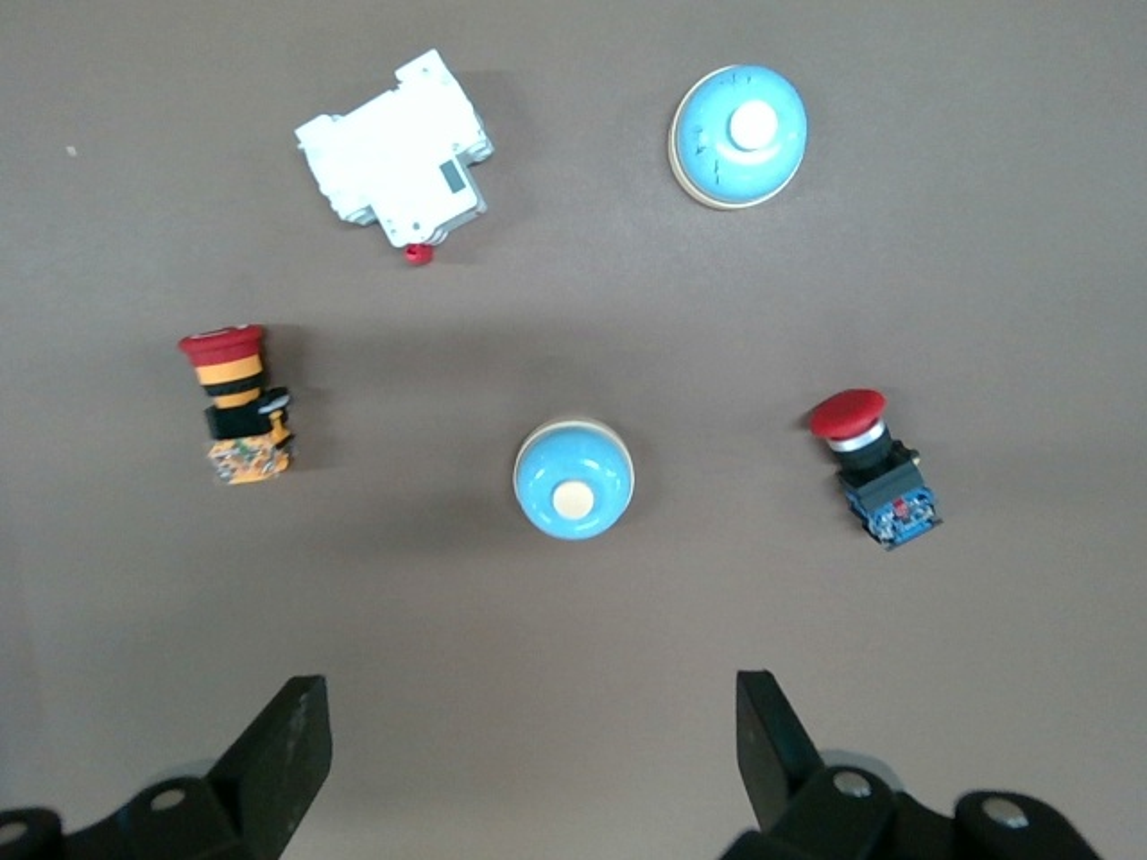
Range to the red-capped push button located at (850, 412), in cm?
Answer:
About 34.0 centimeters.
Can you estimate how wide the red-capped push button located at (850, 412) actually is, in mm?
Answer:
About 36 millimeters.
